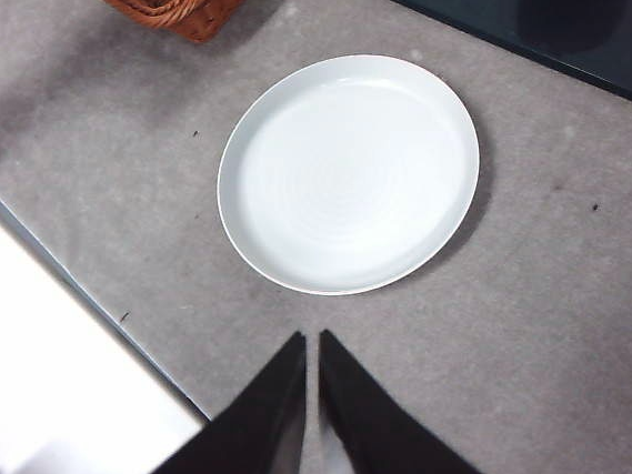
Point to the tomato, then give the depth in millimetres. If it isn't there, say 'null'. null
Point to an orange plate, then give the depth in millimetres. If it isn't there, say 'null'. null
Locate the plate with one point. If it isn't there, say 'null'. column 348, row 173
